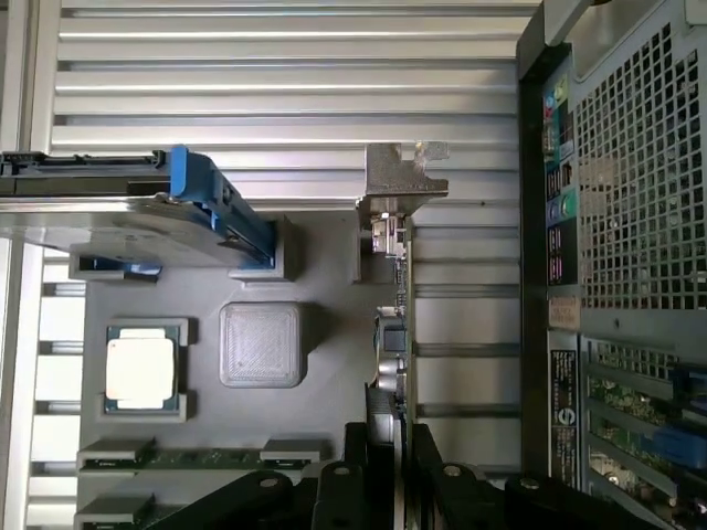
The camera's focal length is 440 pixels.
How far does the spot at pixel (212,99) lie from the point of view of this shot in centimetres? Format: JSON
=> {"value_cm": 30.6}
Compute the norm of the vector from the spot at pixel (272,74) to the spot at pixel (176,175). (Unit: centimetres) Format: JSON
=> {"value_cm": 20.9}
how far away is the spot at pixel (197,494) from the camera in this shot
(Unit: centimetres) Format: JSON
=> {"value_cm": 27.3}
please estimate depth for the spot at pixel (176,175)
(Unit: centimetres) Format: JSON
=> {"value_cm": 12.9}
the spot at pixel (679,212) further than 7.4cm from cam
Format: JSON
=> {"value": true}
